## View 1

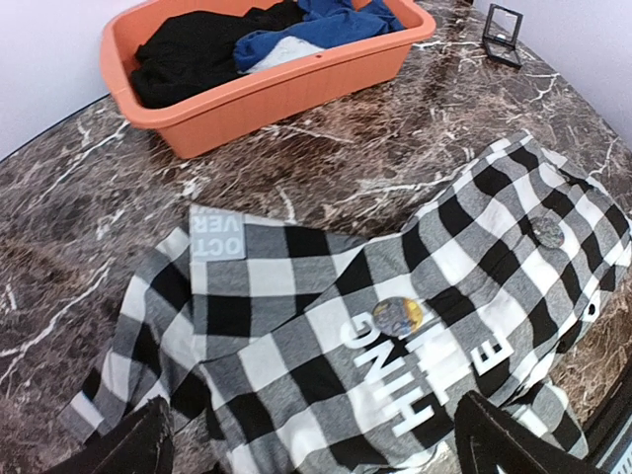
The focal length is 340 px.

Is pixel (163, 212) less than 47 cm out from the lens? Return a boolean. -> True
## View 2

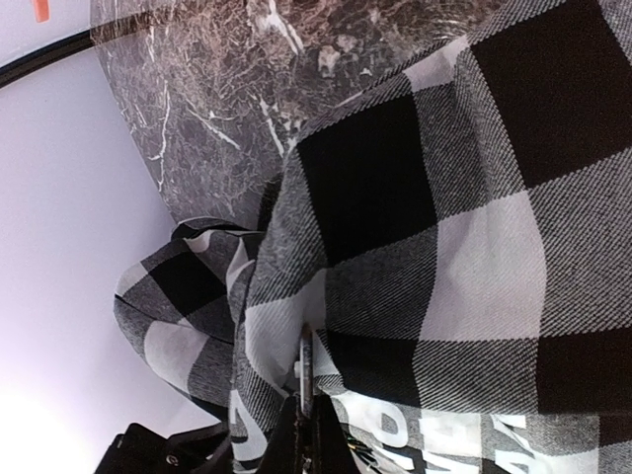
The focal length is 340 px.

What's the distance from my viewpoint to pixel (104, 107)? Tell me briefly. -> About 53.1 cm from the camera.
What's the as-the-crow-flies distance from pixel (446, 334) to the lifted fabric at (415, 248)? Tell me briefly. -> About 2.6 cm, straight-line.
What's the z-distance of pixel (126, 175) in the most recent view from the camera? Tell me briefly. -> The camera is 55.4 cm from pixel (126, 175) in the most recent view.
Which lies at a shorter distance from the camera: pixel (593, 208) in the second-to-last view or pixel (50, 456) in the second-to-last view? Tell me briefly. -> Pixel (50, 456) in the second-to-last view is closer.
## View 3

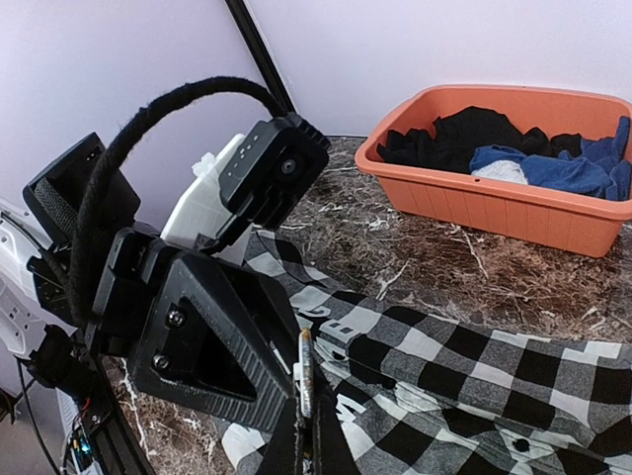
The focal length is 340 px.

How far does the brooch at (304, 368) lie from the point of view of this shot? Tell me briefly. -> Roughly 9.0 cm from the viewpoint.
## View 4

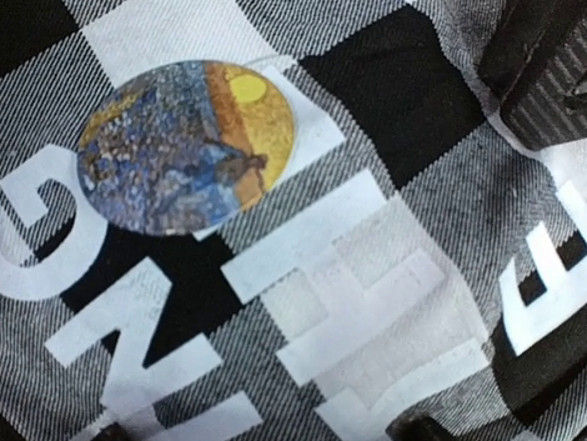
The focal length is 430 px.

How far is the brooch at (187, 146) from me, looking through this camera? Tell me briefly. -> Somewhere near 8.9 cm.
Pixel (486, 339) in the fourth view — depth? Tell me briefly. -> Roughly 9.0 cm.
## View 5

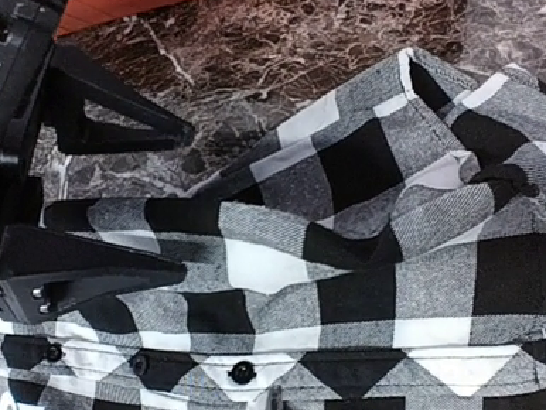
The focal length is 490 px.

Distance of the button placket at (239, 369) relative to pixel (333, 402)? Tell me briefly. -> Just about 5.3 cm.
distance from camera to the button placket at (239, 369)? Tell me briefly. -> I'd say 24.6 cm.
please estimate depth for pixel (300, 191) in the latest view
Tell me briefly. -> Around 26.0 cm.
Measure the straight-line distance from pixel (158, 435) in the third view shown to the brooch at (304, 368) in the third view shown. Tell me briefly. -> Somewhere around 39.2 cm.
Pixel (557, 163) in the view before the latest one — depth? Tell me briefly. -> The camera is 9.4 cm from pixel (557, 163) in the view before the latest one.
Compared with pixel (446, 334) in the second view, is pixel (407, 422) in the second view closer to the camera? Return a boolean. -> False
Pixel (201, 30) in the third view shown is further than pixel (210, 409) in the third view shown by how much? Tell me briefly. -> Depth difference is 54.1 cm.
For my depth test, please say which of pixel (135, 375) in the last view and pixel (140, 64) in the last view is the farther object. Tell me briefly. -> I'd go with pixel (140, 64) in the last view.
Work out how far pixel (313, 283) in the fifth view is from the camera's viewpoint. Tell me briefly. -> Around 24.1 cm.
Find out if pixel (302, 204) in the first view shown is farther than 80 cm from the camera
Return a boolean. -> False
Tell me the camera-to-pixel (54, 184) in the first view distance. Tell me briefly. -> I'd estimate 35.6 cm.
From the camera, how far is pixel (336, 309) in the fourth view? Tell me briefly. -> It's roughly 8.8 cm from the lens.
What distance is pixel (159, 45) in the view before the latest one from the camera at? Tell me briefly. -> 9.1 cm or so.
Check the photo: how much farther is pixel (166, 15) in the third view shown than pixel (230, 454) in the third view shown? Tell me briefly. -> 33.8 cm more distance.
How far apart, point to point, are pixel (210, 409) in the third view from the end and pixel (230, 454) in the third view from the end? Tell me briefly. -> Close to 18.6 cm.
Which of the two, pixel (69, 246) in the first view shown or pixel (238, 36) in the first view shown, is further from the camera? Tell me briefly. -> The more distant is pixel (238, 36) in the first view shown.
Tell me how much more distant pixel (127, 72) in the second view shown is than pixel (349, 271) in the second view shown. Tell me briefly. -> Pixel (127, 72) in the second view shown is farther by 28.2 cm.
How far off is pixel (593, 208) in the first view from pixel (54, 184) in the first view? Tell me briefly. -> My estimate is 70.3 cm.
